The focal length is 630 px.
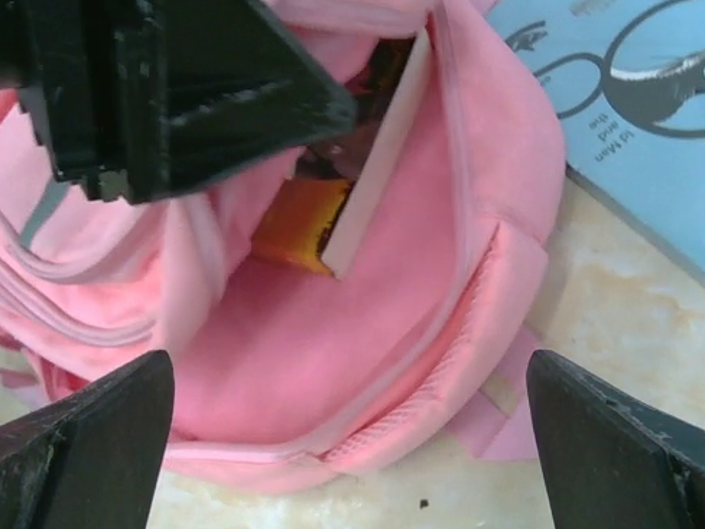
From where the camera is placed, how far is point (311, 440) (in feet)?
0.89

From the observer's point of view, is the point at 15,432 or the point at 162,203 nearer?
the point at 15,432

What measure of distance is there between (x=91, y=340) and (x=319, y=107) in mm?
144

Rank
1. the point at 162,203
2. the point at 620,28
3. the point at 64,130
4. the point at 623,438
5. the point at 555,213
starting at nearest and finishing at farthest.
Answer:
the point at 623,438 → the point at 64,130 → the point at 162,203 → the point at 555,213 → the point at 620,28

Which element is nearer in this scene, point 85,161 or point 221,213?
point 85,161

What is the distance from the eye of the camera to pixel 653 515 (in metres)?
0.09

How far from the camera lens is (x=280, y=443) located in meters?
0.29

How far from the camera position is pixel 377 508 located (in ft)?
0.99

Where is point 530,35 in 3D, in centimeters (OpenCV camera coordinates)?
(10.7, -13.8, 37.5)

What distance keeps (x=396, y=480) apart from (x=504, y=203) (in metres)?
0.14

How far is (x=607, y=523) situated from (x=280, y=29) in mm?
149

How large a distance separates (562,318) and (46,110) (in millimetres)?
238

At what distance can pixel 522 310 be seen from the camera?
268 millimetres

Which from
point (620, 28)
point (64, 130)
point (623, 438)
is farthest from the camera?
point (620, 28)

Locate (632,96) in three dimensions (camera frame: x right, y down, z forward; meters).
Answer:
(0.148, -0.089, 0.328)

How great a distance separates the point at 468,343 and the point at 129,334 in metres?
0.14

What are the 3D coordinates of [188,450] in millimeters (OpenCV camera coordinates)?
(-78, 88, 297)

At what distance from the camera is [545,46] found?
36.7cm

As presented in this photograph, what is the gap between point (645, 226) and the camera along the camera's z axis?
29.6 centimetres

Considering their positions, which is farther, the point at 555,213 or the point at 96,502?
the point at 555,213

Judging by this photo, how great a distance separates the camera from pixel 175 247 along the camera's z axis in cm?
22.3

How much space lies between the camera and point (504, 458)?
0.931 ft

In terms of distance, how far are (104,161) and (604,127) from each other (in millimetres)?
262
